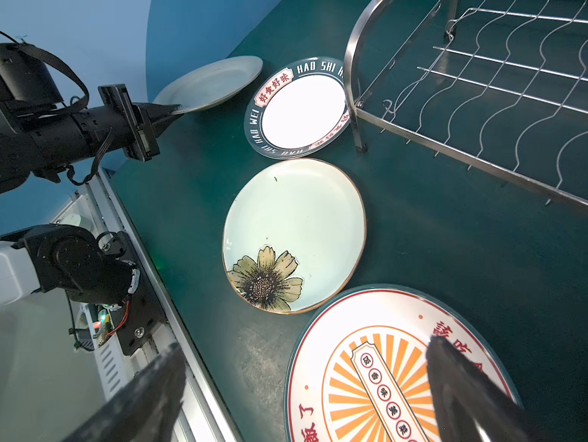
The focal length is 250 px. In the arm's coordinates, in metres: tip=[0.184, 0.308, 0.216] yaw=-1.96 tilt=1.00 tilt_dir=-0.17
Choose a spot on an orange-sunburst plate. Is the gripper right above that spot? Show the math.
Orange-sunburst plate: at (377, 378)
Going straight down, the gripper lands at: (361, 361)
Offset right in the picture: about 0.014 m
Offset up in the picture: about -0.014 m
Picture right, in the arm's axes = (cos(yaw), sin(yaw)) = (cos(-1.96), sin(-1.96)) = (-0.379, -0.925)
Picture up, in the arm's axes = (-sin(yaw), cos(yaw)) = (0.925, -0.379)
Move = offset right * picture right + offset up * picture up = 0.014 * (-0.379, -0.925) + (-0.014) * (0.925, -0.379) = (-0.018, -0.008) m
Target = tip + move = (0.184, 0.308) + (-0.018, -0.008) = (0.166, 0.300) m
Distance to move = sqrt((-0.018)^2 + (-0.008)^2) = 0.01970 m
Lined up (within 0.02 m)? 0.01970 < 0.02, so yes
